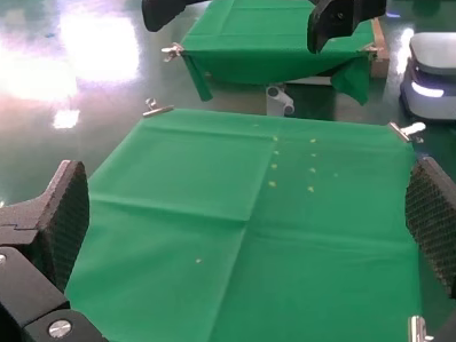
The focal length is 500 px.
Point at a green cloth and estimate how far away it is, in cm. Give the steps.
Position in the image: (244, 42)
Endpoints: (183, 46), (361, 50)
Apparent size = sqrt((361 - 183)**2 + (50 - 46)**2) = 178 px
Physical size ~ 51.5 cm
Depth = focal length * physical size / apparent size = 500 * 51.5 / 178 = 144.7 cm
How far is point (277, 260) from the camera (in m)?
0.738
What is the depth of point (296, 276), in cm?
71.1
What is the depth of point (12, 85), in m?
2.648
